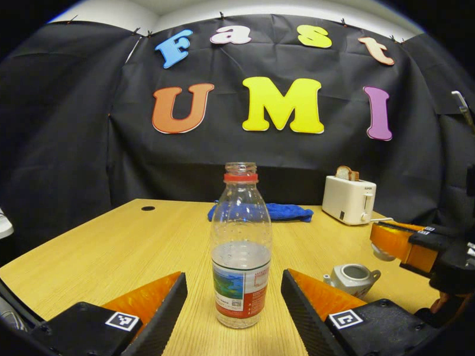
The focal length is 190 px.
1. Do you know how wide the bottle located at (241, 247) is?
2.1 inches
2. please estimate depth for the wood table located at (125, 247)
13.7 inches
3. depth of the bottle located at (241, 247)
5.9 inches
